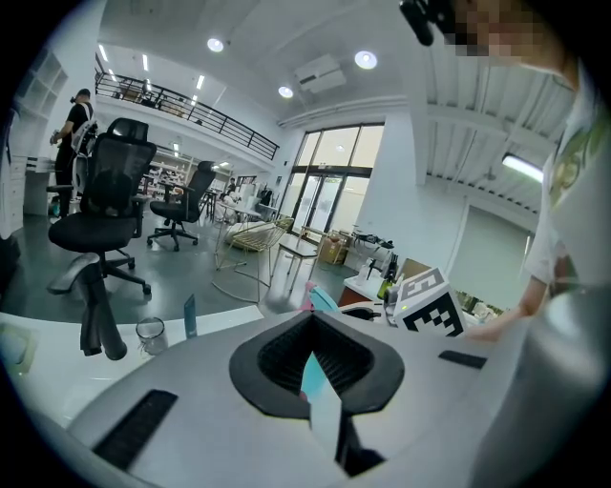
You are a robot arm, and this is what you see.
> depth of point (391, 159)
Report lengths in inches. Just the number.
111.2
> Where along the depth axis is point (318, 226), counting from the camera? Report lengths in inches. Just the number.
169.2
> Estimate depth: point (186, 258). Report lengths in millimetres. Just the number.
1231
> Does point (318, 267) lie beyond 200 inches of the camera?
no
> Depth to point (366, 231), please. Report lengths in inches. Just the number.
125.2
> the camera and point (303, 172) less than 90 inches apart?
no
